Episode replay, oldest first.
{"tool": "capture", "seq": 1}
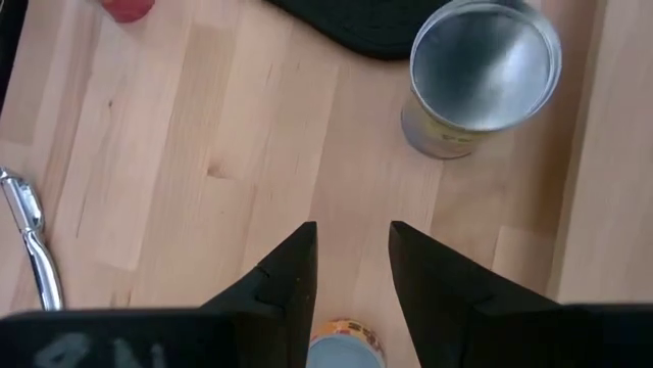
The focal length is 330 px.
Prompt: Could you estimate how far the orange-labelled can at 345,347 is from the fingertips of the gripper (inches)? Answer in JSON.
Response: {"estimate_in": 5.5}

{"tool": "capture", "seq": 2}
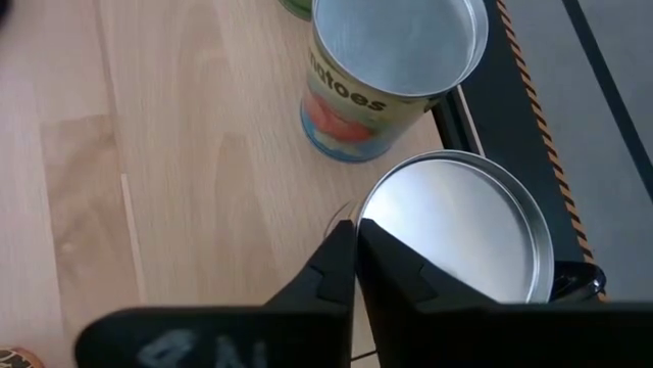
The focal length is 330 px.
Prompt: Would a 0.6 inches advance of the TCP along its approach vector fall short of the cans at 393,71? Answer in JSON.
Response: {"estimate": true}

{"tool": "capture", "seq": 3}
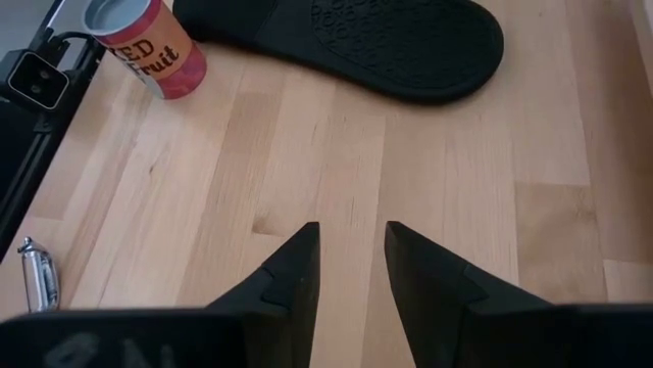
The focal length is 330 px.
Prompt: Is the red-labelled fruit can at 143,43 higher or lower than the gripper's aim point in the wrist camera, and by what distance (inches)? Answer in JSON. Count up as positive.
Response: {"up_in": 2.7}

